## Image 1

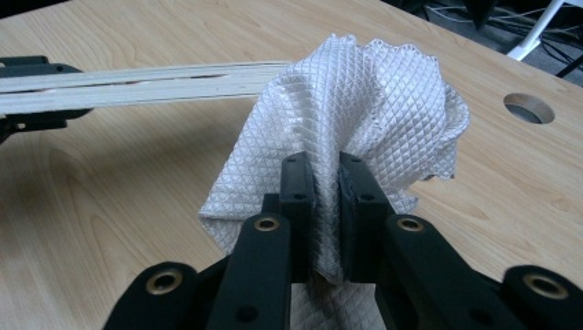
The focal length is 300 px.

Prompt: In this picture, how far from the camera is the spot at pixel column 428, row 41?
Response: Approx. 39.5 centimetres

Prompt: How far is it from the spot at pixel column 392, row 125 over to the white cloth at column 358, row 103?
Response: Approx. 1.7 centimetres

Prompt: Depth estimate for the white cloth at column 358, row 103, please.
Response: Approx. 11.0 centimetres

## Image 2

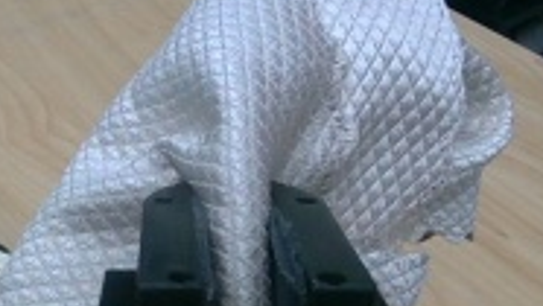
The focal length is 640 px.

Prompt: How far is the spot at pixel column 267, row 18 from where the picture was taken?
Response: Approx. 11.4 centimetres

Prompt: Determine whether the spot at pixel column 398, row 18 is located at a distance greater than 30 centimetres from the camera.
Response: No

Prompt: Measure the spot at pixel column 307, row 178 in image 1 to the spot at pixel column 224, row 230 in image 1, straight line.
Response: Approx. 4.3 centimetres

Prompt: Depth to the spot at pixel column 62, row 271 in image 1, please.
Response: Approx. 19.8 centimetres

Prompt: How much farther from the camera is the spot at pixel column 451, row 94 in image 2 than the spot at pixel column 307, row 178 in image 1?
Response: 4.0 centimetres

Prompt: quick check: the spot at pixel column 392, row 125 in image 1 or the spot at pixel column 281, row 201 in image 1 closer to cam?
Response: The spot at pixel column 281, row 201 in image 1

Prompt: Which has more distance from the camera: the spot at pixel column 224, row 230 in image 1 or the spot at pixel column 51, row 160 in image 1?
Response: The spot at pixel column 51, row 160 in image 1

